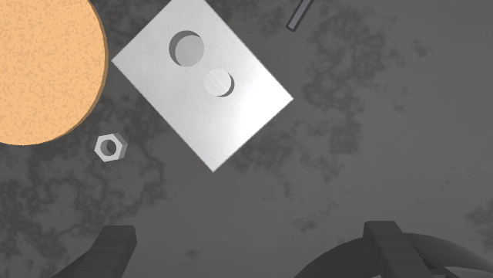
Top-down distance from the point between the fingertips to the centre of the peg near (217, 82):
5.3 centimeters
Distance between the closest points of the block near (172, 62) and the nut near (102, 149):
2.8 centimeters
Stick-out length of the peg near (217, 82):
1.3 centimeters
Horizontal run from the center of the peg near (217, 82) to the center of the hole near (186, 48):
2.2 centimeters
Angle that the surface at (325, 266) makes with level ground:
86°
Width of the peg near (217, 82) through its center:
1.1 centimeters
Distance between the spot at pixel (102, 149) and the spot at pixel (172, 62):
6.1 centimeters
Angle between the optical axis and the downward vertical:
6°
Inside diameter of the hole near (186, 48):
1.5 centimeters
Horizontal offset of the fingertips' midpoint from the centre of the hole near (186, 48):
7.3 centimeters
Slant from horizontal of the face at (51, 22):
0°
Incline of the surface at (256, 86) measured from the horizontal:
0°
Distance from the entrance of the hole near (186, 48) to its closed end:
1.0 centimeters
